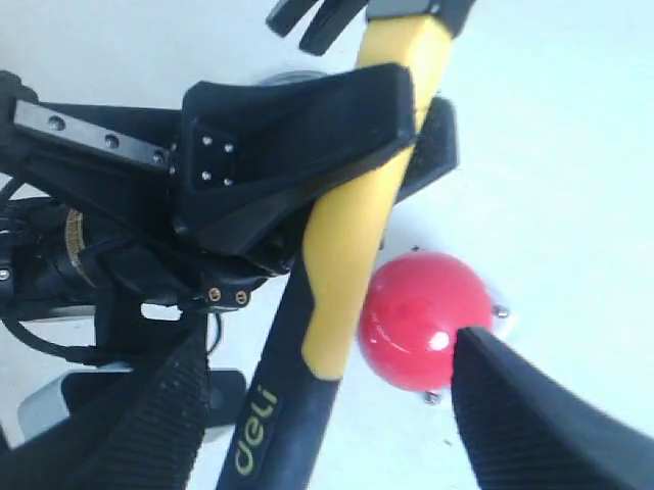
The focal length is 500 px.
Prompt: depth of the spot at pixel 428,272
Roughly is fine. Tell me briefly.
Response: The range from the camera to the spot at pixel 428,272 is 31 centimeters.

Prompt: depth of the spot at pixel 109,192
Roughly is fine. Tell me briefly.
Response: The range from the camera to the spot at pixel 109,192 is 16 centimeters.

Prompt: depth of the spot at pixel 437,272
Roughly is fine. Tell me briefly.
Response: The range from the camera to the spot at pixel 437,272 is 31 centimeters.

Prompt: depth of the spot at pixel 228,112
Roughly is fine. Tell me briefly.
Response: The range from the camera to the spot at pixel 228,112 is 16 centimeters.

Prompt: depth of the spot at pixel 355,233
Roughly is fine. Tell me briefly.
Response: The range from the camera to the spot at pixel 355,233 is 13 centimeters.

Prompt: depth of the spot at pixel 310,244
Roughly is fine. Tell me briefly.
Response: The range from the camera to the spot at pixel 310,244 is 14 centimeters.

